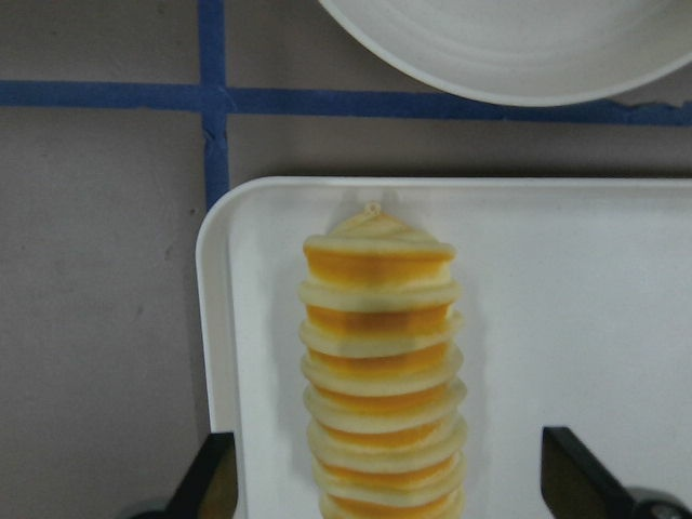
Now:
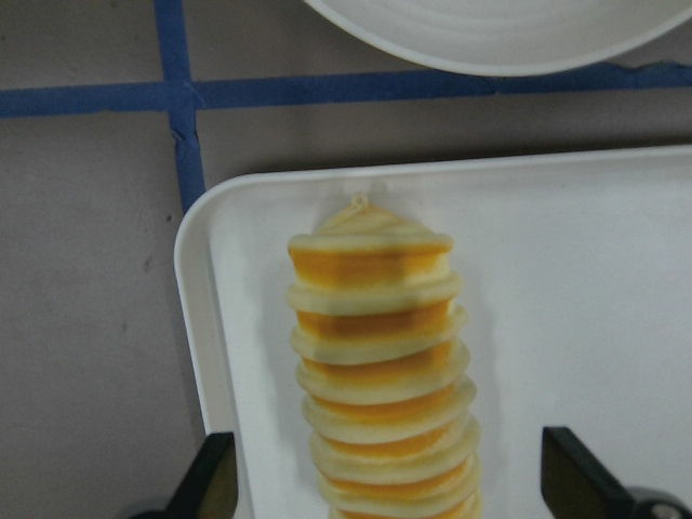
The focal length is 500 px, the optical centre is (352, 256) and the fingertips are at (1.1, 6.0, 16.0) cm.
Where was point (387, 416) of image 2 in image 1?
[384, 408]
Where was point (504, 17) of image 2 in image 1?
[515, 53]
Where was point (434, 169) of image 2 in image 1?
[442, 183]
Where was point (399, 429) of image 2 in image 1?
[394, 422]
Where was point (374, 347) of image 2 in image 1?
[377, 343]
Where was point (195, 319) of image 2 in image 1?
[209, 308]
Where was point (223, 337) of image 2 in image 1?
[233, 328]
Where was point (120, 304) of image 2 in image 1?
[138, 288]
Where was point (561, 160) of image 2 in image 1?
[559, 184]
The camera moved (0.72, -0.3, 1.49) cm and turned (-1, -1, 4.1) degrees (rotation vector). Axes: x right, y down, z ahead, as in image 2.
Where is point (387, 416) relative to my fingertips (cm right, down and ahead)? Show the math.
Match in image 1: (384, 408)
Lens distortion: small
Corrected for the turn = (384, 408) rotated by (1, 1, -4.1) degrees = (403, 396)
Disparity in y = 396 − 416 = -20 px
Pixels from centre = 396 − 256 = 140 px
Depth = (focal length × move down − pixels from centre × move ahead) ÷ disparity = (500 × (-0.3) − 140 × 1.49) ÷ (-20) = (-150 − 208.6) ÷ (-20) = -358.6 ÷ (-20) = 17.9 cm
Right of the camera = (x − centre x) × depth ÷ focal length = (387 − 352) × 17.9 ÷ 500 = 1.3 cm
Down from the camera = (y − centre y) × depth ÷ focal length = (416 − 256) × 17.9 ÷ 500 = 5.7 cm
Offset = (right, down, depth) − fingertips = (1.3, 5.7, 17.9) − (1.1, 6.0, 16.0) = (0.2, -0.3, 1.9) cm
Would closing now pinch that exact spot? no
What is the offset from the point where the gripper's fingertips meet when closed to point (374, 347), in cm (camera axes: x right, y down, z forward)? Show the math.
Match in image 1: (377, 343)
Lens distortion: small
Corrected for the turn = (377, 343) rotated by (1, 1, -4.1) degrees = (392, 332)
Disparity in x = 392 − 374 = 18 px
Pixels from centre = 392 − 352 = 40 px
Depth = (focal length × move right − pixels from centre × move ahead) ÷ disparity = (500 × 0.72 − 40 × 1.49) ÷ 18 = (360 − 59.6) ÷ 18 = 300.4 ÷ 18 = 16.7 cm
Right of the camera = (x − centre x) × depth ÷ focal length = (374 − 352) × 16.7 ÷ 500 = 0.7 cm
Down from the camera = (y − centre y) × depth ÷ focal length = (347 − 256) × 16.7 ÷ 500 = 3.0 cm
Offset = (right, down, depth) − fingertips = (0.7, 3.0, 16.7) − (1.1, 6.0, 16.0) = (-0.4, -3.0, 0.7) cm
Would closing now pinch that exact spot? no
